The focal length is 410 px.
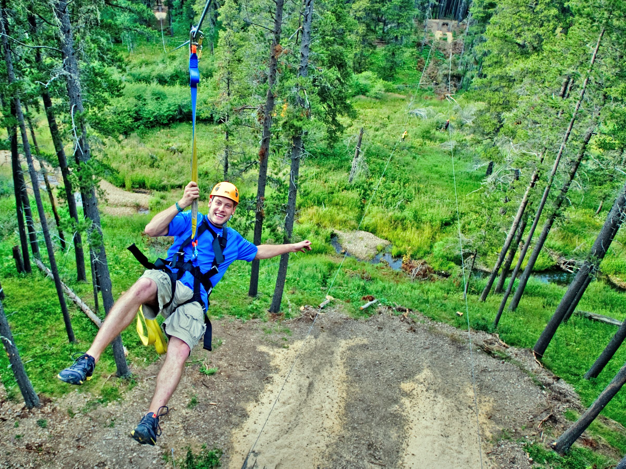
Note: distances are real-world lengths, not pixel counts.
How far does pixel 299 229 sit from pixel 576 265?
1265cm

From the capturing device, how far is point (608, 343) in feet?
39.7

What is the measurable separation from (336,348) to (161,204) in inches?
561

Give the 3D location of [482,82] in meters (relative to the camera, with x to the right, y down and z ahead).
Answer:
(9.13, -8.17, 21.90)

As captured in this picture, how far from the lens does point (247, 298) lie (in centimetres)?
1381

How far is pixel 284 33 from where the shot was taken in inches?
617

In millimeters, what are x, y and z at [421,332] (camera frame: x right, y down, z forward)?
(3437, 3106, 12895)

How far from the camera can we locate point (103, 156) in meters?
7.84

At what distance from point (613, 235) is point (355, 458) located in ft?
29.4

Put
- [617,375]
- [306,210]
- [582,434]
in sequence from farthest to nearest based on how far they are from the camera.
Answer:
1. [306,210]
2. [582,434]
3. [617,375]

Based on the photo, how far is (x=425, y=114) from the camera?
34975 mm

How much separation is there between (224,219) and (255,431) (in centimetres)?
549

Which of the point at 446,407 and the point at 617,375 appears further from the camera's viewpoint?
the point at 446,407

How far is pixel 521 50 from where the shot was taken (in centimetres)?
2087

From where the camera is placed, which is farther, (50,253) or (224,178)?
(224,178)

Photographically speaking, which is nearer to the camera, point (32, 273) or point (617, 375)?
point (617, 375)

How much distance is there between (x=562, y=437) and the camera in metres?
8.51

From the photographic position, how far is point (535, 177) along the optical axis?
511 inches

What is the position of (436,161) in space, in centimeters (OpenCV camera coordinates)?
(907, -537, 2998)

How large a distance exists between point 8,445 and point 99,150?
18.7 feet

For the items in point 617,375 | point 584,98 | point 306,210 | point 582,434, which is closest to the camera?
point 617,375

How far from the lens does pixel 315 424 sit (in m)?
8.84

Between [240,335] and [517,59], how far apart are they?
62.7 feet
